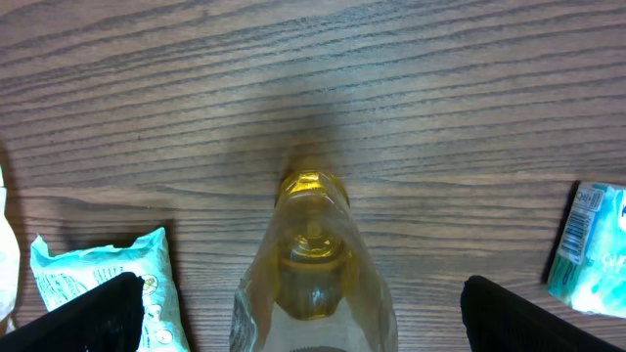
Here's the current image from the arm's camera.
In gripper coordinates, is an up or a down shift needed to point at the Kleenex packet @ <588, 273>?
down
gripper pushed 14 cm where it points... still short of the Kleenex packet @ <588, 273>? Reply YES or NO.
NO
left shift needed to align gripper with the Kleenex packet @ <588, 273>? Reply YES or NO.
NO
